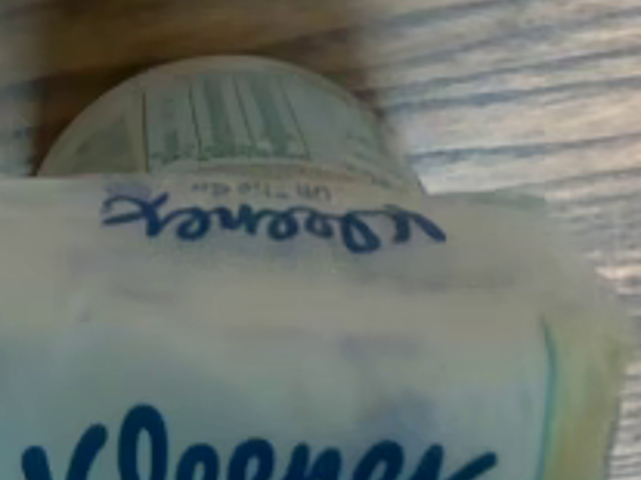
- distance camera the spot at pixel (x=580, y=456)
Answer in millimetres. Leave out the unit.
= 79
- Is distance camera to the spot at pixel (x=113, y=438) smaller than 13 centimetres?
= Yes
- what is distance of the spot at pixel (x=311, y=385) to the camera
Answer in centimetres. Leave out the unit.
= 7.2
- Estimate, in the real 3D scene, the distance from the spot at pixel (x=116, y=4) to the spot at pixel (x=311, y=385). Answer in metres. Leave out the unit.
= 0.104
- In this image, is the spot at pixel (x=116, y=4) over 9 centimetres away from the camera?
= Yes
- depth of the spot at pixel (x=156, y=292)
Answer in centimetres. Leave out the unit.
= 7.4
